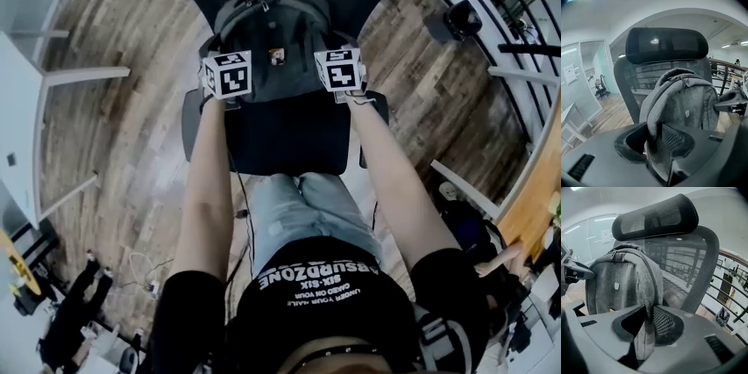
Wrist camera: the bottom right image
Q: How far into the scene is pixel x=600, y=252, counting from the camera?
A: 135.3 cm
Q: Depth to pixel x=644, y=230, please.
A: 17.2 cm
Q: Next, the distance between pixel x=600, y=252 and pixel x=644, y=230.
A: 240.4 cm
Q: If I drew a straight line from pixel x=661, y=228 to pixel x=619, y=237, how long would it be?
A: 21.6 cm
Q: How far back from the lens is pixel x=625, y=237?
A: 20.9 cm
